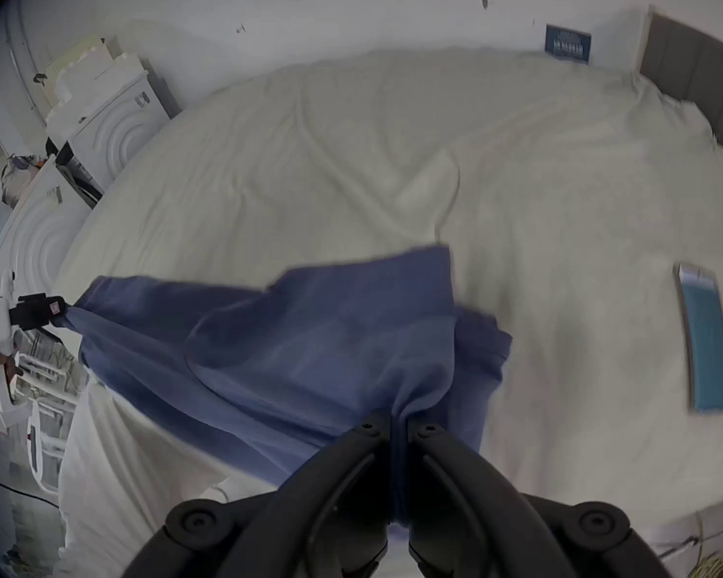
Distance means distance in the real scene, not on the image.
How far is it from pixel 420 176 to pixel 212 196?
0.334 m

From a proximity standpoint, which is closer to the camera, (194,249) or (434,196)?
(434,196)

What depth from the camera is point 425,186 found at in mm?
275

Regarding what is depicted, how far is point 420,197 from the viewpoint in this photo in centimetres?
27.2

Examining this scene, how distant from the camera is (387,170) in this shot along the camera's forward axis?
12.43 inches

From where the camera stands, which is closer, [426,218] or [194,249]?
[426,218]

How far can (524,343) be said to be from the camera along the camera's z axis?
184mm

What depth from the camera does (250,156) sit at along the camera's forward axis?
0.435 metres

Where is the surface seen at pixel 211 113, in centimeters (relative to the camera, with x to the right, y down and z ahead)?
(-53.7, -59.1, 74.4)

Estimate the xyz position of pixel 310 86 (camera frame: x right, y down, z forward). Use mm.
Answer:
(-152, -524, 594)

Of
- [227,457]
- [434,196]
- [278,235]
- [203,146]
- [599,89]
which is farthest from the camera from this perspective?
[203,146]

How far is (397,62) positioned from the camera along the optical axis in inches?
23.08

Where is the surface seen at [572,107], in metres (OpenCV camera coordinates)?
(0.358, -0.329, 0.318)

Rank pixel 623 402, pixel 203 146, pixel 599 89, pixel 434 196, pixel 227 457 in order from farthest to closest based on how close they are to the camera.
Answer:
pixel 203 146 > pixel 599 89 > pixel 434 196 > pixel 227 457 > pixel 623 402

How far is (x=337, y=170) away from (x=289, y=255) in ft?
0.446

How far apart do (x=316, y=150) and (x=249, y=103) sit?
20.27 inches

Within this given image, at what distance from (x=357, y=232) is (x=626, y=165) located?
1.259 feet

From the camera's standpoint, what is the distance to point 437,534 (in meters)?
0.059

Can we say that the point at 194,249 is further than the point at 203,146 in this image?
No

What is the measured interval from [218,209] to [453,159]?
0.336 metres

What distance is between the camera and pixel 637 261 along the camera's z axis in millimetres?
180

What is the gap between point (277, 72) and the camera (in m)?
0.833

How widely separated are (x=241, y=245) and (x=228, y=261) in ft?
0.085
